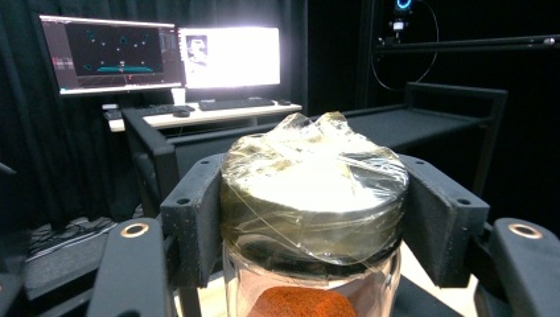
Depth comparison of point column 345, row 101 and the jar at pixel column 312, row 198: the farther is point column 345, row 101.
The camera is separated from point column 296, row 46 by 2.27 m.
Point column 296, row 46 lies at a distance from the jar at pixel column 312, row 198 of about 2.38 m.
